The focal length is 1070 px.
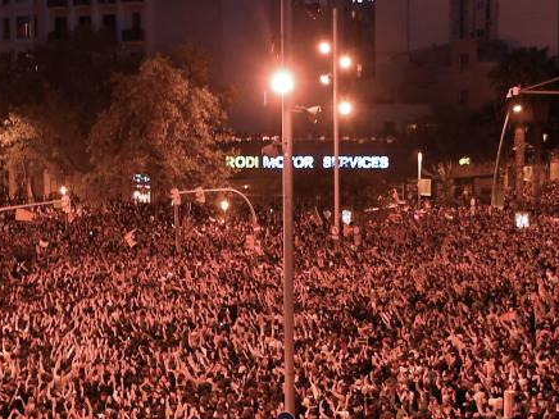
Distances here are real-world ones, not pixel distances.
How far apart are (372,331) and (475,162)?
4327 cm

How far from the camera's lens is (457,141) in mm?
61548

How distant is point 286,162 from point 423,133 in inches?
1901

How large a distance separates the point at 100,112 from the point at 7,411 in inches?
1344

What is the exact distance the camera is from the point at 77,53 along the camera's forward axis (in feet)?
173

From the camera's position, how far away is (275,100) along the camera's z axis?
6313cm

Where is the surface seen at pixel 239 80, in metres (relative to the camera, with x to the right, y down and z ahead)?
(-2.62, -8.42, 69.07)

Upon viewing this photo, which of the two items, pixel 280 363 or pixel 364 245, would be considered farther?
pixel 364 245

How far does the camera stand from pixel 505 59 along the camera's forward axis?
56366 mm

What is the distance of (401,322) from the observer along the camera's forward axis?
73.0 ft

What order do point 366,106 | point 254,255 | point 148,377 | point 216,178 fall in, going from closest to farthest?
point 148,377, point 254,255, point 216,178, point 366,106

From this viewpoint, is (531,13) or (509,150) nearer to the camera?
(509,150)

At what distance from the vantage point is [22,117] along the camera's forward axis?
4957 cm

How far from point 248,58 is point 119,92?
24.6 meters

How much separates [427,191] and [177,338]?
20.1m

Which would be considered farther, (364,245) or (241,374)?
(364,245)

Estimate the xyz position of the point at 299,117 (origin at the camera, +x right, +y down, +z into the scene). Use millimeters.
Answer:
(1267, -5876, 67655)

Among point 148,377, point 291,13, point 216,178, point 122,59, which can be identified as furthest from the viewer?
point 122,59

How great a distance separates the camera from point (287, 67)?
14.4 meters

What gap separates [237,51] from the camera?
6858cm

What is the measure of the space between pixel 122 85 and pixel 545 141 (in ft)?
101

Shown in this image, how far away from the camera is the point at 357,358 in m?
18.9

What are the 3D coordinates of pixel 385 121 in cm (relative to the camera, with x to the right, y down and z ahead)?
(686, -574, 6889)
